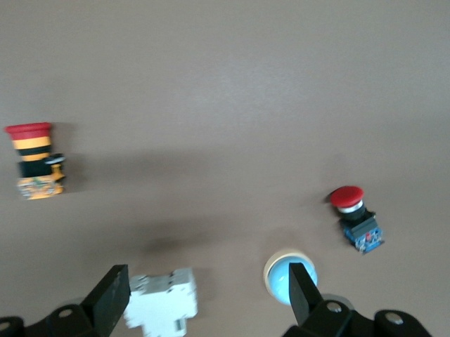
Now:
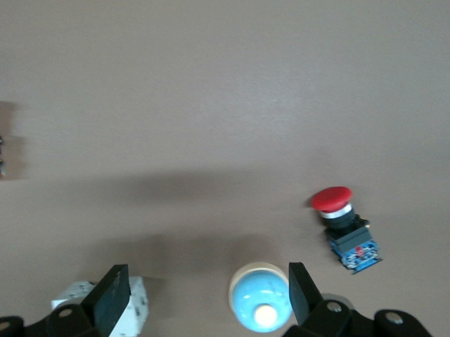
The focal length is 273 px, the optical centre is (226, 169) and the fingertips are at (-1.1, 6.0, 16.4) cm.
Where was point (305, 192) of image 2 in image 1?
[323, 190]
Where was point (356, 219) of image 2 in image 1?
[365, 211]
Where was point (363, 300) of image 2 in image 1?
[371, 276]
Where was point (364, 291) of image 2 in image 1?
[372, 267]
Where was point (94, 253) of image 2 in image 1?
[148, 251]
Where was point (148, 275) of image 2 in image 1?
[196, 266]
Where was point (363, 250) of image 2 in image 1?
[371, 235]
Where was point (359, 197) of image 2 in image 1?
[366, 193]
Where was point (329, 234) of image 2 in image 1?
[343, 224]
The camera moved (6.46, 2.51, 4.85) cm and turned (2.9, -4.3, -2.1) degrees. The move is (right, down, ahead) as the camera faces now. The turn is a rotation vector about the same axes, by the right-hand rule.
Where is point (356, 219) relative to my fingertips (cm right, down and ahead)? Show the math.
Same point in image 1: (365, 211)
Lens distortion: small
With the camera's turn undone = (365, 211) rotated by (-2.9, 4.3, 2.1) degrees = (391, 233)
Parallax in x = 391 - 356 = 35 px
Pixels from centre = 391 - 226 = 165 px
Depth = (focal length * move right - pixels from centre * move ahead) / parallax = (273 * 6.46 - 165 * 4.85) / 35 = (1763.58 - 800.25) / 35 = 963.33 / 35 = 27.5 cm
Right of the camera = (x - centre x) * depth / focal length = (356 - 226) * 27.5 / 273 = 13.1 cm
Down from the camera = (y - centre y) * depth / focal length = (219 - 169) * 27.5 / 273 = 5.0 cm
From the fingertips = (right, down, depth) - fingertips = (13.1, 5.0, 27.5) - (-1.1, 6.0, 16.4) = (14.2, -1.0, 11.1) cm
Between the fingers? no
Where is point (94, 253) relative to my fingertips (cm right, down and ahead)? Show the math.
Same point in image 1: (148, 251)
Lens distortion: small
With the camera's turn undone = (148, 251) rotated by (-2.9, 4.3, 2.1) degrees = (165, 262)
Parallax in x = 165 - 94 = 71 px
Pixels from centre = 165 - 226 = -61 px
Depth = (focal length * move right - pixels from centre * move ahead) / parallax = (273 * 6.46 - (-61) * 4.85) / 71 = (1763.58 - (-295.85)) / 71 = 2059.43 / 71 = 29.0 cm
Right of the camera ~ -14.2 cm
Down from the camera ~ 9.0 cm
From the fingertips = (right, down, depth) - fingertips = (-14.2, 9.0, 29.0) - (-1.1, 6.0, 16.4) = (-13.1, 3.0, 12.6) cm
Between the fingers? no
